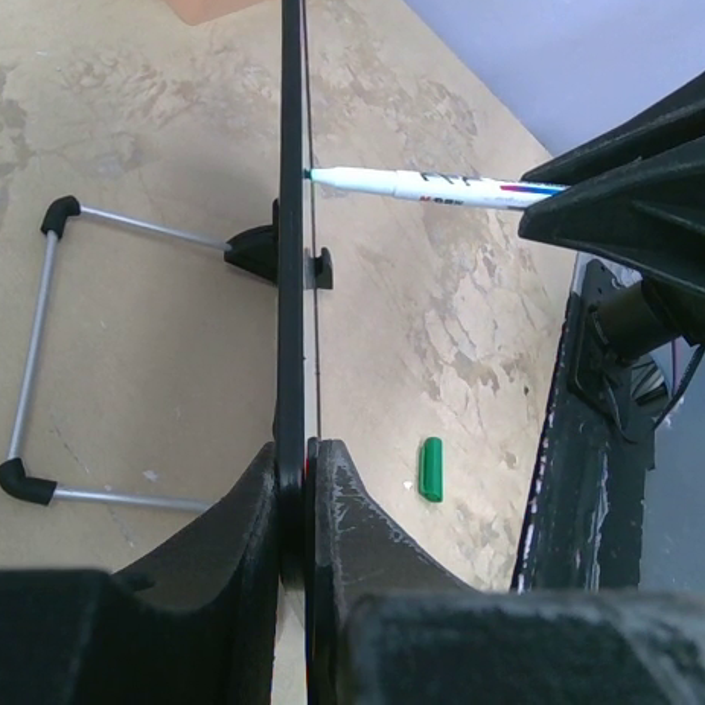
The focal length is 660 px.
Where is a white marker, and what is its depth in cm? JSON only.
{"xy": [398, 183], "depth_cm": 22.4}
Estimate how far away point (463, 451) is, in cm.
45.0
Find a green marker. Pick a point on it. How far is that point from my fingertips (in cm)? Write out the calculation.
Where the fingertips would meet: pixel (308, 457), depth ≈ 14.8 cm
Green marker: pixel (430, 454), depth ≈ 42.2 cm
Ahead = object depth − fingertip depth = 42.2 − 14.8 = 27.4 cm
Right of the fingertips ≈ 6.4 cm
Down from the fingertips ≈ 4.5 cm
Total distance = √(ahead² + right² + down²) = √(27.4² + 6.4² + 4.5²) = 28.5 cm
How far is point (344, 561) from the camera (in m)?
0.080
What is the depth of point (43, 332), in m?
0.309
